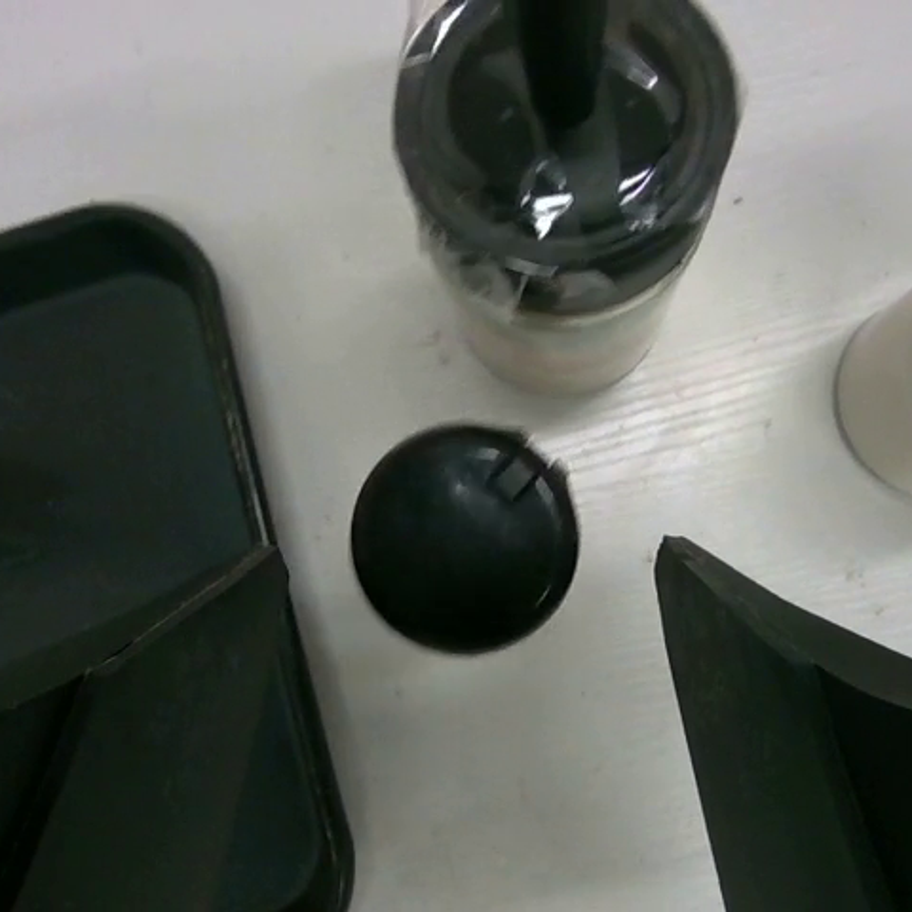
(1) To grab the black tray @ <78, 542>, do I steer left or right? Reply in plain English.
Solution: To grasp the black tray @ <78, 542>, the jaws have to slide left.
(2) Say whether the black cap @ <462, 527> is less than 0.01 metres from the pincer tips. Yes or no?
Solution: no
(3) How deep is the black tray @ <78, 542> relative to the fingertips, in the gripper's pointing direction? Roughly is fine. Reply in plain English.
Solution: The forward offset of the black tray @ <78, 542> from the gripper's fingertips along the approach axis is 6 centimetres.
